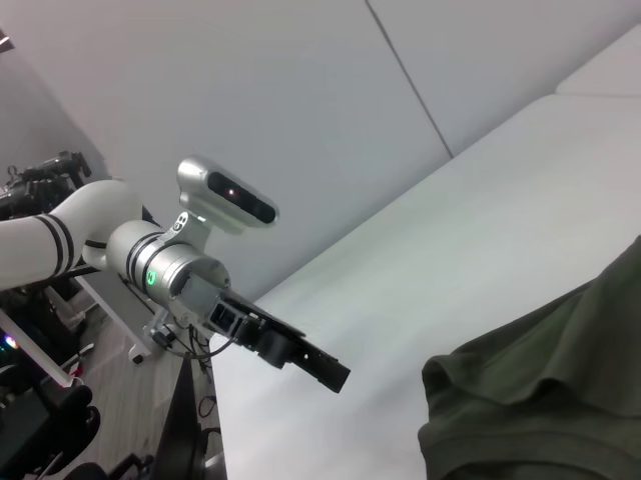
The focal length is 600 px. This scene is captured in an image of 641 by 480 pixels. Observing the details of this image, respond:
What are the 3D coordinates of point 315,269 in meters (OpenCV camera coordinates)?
(-0.015, 0.037, 0.835)

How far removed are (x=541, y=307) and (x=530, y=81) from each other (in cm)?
54.6

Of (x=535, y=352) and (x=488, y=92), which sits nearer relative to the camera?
(x=535, y=352)

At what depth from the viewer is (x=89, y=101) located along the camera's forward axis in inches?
30.21

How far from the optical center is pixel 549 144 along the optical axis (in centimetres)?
73.4

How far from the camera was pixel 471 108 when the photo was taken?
89.5 cm

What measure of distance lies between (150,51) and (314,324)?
400mm

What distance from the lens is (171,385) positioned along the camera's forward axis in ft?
8.508

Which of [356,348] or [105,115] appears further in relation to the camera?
[105,115]

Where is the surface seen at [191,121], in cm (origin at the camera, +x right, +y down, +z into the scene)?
(-17.8, -16.0, 80.3)

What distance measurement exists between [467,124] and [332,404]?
0.513 metres

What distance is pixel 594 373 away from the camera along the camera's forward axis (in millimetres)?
387

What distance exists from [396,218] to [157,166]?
1.068 feet

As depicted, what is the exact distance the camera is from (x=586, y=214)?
1.871 ft

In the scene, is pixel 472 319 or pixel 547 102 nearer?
pixel 472 319

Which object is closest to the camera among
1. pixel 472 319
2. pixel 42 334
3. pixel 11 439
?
pixel 472 319

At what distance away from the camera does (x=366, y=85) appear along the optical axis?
84.9 cm

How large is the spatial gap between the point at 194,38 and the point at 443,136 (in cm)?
37.5

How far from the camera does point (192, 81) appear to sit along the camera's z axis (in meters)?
0.789

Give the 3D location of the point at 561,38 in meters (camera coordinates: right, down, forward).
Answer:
(0.343, -0.300, 0.896)

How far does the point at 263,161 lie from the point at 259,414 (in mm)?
365

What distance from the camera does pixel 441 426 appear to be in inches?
17.10

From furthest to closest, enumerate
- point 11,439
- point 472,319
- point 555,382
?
point 11,439 → point 472,319 → point 555,382
